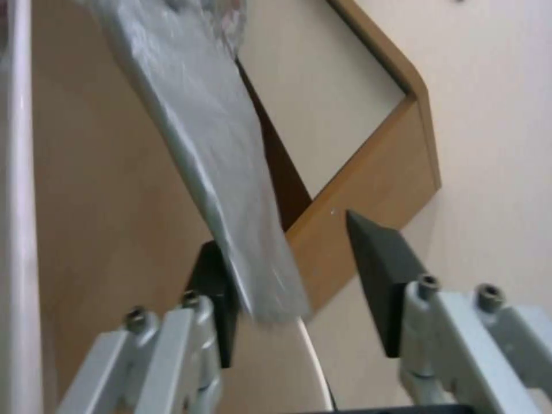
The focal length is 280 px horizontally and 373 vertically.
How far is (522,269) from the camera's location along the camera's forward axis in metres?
0.488

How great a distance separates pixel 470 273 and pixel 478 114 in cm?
24.7

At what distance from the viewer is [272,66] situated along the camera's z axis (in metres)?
0.440

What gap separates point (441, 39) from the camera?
63.0 cm

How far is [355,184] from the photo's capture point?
0.365 meters

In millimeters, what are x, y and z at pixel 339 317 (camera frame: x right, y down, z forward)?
(148, 191, 651)

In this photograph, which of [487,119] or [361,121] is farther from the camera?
[487,119]

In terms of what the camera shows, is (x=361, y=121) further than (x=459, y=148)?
No

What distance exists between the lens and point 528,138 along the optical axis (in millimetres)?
516

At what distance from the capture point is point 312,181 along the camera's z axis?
36.9 centimetres

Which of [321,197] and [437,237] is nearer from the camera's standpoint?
[321,197]

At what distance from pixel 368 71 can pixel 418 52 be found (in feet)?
1.326

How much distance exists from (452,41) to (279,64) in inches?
17.51

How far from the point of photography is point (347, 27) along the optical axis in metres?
0.373

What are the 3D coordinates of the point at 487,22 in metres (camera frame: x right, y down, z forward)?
(0.448, -0.296, 0.585)

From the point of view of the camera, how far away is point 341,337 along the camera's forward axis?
0.641 metres

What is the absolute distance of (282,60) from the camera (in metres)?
0.431

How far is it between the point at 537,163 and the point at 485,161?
0.252 feet

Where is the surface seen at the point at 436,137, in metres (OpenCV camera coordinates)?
(0.348, -0.116, 0.601)

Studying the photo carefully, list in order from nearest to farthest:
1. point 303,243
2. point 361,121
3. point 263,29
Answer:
point 361,121
point 303,243
point 263,29

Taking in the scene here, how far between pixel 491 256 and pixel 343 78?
1.309ft

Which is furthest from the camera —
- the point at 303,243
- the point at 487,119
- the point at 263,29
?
the point at 487,119

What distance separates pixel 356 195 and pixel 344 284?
1.028 ft
